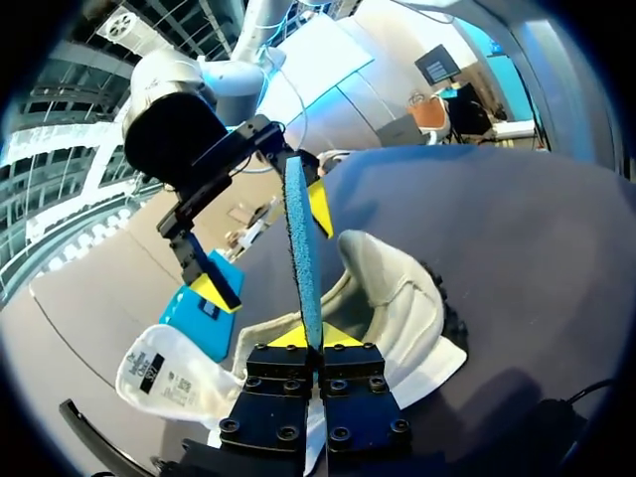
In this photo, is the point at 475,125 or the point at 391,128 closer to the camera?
the point at 391,128

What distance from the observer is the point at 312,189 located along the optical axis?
137 millimetres

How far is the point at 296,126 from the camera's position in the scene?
183.5 centimetres

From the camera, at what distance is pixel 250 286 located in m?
0.55

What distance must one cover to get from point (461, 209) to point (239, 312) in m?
0.50

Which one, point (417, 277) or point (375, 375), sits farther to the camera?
point (417, 277)

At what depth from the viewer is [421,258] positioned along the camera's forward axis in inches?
8.72

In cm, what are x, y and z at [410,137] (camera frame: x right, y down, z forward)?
(64.9, -72.8, 121.2)

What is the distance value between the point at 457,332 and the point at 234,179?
7.991ft

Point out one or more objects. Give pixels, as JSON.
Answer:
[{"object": "insole", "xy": [303, 254]}]

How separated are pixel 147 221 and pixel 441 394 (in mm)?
2780

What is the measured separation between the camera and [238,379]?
0.427 feet

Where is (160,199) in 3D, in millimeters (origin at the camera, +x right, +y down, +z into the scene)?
(-1956, -554, 2067)

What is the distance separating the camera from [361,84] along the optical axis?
1479 millimetres

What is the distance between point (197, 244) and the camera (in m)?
0.15

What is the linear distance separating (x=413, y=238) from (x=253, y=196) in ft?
7.41

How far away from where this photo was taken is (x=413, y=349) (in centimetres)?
10.5
